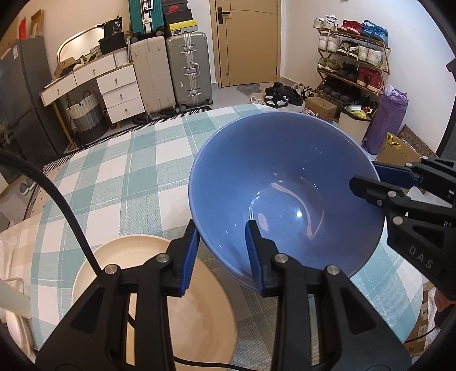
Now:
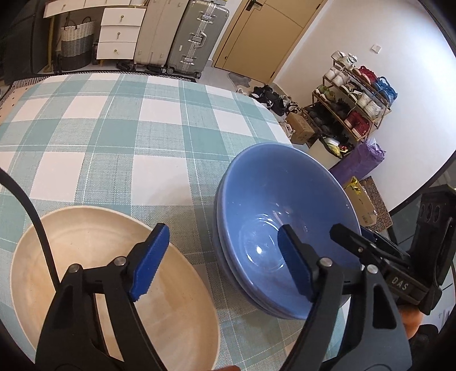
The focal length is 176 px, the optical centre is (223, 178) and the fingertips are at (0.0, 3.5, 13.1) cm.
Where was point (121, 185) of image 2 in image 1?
[153, 218]
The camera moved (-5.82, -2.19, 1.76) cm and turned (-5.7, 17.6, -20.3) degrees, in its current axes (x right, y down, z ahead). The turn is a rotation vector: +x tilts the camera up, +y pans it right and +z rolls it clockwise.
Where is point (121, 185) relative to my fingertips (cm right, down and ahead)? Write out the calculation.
Same point in image 1: (153, 218)
Lens distortion: too large to triangulate
Depth ≈ 16.6 cm
Right of the camera ≈ -11.0 cm
Down from the camera ≈ 0.7 cm
Offset = (right, down, depth) − fingertips = (-11.0, 0.7, 16.6) − (0.0, 3.5, 13.1) = (-11.0, -2.8, 3.5) cm
Between the fingers? no
